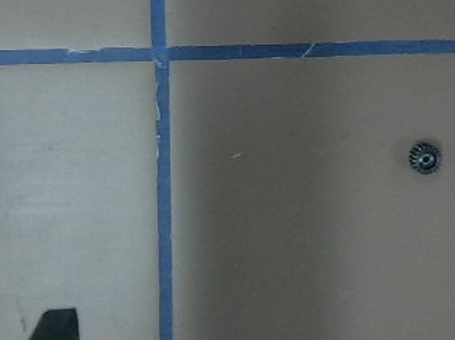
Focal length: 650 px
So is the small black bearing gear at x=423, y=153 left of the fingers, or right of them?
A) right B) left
A)
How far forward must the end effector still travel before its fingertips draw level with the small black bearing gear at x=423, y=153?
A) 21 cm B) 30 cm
B)
